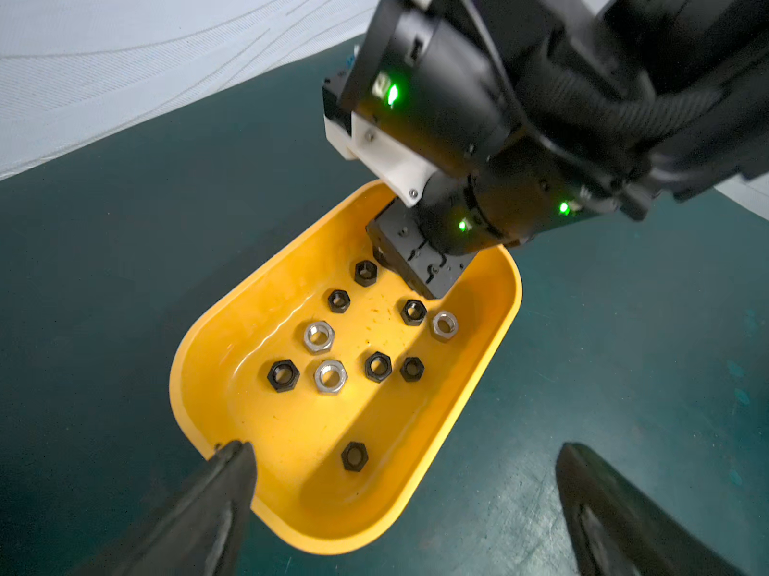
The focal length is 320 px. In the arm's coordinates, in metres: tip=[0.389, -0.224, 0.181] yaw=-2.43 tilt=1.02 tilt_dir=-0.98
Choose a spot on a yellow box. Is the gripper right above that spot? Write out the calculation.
Yellow box: at (329, 509)
Going straight down, the gripper lands at: (363, 476)
Gap right in the image ≈ -0.022 m
Gap up in the image ≈ -0.018 m
Image right, in the arm's axes = (cos(yaw), sin(yaw)) = (cos(-2.43), sin(-2.43)) = (-0.757, -0.653)
Image up, in the arm's axes = (-sin(yaw), cos(yaw)) = (0.653, -0.757)
Move = gap right * image right + gap up * image up = -0.022 * (-0.757, -0.653) + (-0.018) * (0.653, -0.757) = (0.005, 0.028) m
Goal = tip + move = (0.389, -0.224) + (0.005, 0.028) = (0.394, -0.196) m
Distance to move = sqrt(0.005^2 + 0.028^2) = 0.028 m
Lined up (within 0.02 m)? 0.028 >= 0.02, so no
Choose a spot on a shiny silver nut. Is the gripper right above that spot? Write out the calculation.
Shiny silver nut: at (445, 325)
Going straight down, the gripper lands at: (363, 476)
Gap right in the image ≈ 0.068 m
Gap up in the image ≈ 0.114 m
Image right, in the arm's axes = (cos(yaw), sin(yaw)) = (cos(-2.43), sin(-2.43)) = (-0.757, -0.653)
Image up, in the arm's axes = (-sin(yaw), cos(yaw)) = (0.653, -0.757)
Move = gap right * image right + gap up * image up = 0.068 * (-0.757, -0.653) + 0.114 * (0.653, -0.757) = (0.023, -0.131) m
Goal = tip + move = (0.389, -0.224) + (0.023, -0.131) = (0.412, -0.355) m
Distance to move = sqrt(0.023^2 + (-0.131)^2) = 0.133 m
Lined up (within 0.02 m)? 0.133 >= 0.02, so no
